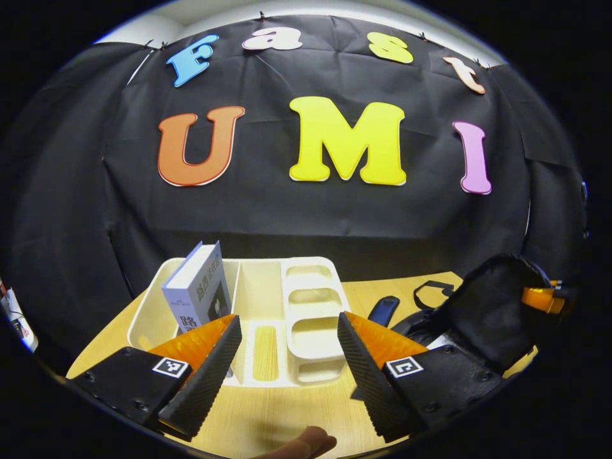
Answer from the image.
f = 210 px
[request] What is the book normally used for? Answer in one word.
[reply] Reading
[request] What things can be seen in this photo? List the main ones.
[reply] Colourful letters, black cloth, cream organizer, book, table, black bag, gripper fingers
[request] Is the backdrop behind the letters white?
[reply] No, it is black.
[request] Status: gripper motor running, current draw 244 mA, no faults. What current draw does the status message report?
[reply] 244 mA
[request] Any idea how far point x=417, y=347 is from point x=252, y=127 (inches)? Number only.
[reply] 24.7
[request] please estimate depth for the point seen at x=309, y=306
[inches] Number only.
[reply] 11.6
